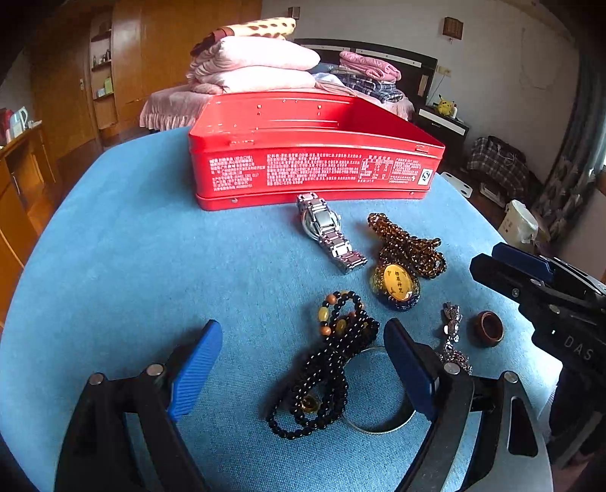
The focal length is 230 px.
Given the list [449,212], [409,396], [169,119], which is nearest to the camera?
[409,396]

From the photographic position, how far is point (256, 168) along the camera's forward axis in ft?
0.550

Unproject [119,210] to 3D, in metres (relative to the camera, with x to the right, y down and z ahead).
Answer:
(-0.187, -0.048, 0.180)

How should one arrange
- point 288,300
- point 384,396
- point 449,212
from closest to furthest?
1. point 384,396
2. point 288,300
3. point 449,212

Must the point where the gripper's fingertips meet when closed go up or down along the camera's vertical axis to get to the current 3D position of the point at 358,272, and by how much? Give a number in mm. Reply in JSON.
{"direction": "up", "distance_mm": 25}

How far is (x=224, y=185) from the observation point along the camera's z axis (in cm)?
17.1

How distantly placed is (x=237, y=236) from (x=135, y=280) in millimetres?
83

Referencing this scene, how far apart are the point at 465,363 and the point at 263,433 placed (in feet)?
0.392

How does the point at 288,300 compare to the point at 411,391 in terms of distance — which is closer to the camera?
the point at 411,391

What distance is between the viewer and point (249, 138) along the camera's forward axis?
147 millimetres

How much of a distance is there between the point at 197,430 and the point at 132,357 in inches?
2.21

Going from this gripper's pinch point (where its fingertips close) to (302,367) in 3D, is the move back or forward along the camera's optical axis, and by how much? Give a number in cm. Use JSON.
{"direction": "back", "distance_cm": 2.2}

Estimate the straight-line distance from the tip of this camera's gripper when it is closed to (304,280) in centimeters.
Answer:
2.6

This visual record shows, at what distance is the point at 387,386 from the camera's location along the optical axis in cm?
10.4

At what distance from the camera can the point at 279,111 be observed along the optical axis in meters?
0.324

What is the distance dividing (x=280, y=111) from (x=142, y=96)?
3182 millimetres

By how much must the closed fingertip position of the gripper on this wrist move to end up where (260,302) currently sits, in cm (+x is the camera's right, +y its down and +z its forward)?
(-2.4, -0.8, 0.2)

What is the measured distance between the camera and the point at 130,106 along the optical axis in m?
1.880

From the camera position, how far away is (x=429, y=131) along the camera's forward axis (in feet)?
5.321

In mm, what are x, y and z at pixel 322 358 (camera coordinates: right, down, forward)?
(9, 48, 104)

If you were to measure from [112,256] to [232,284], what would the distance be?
11.2 centimetres

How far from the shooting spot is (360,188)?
0.673ft

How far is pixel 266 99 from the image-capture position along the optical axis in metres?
0.302

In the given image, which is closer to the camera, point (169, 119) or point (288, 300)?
point (288, 300)

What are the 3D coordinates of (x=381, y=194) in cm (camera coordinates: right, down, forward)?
(7.8, -6.4, 21.7)

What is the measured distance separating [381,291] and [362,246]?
0.148 feet

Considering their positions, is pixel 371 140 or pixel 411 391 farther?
pixel 371 140
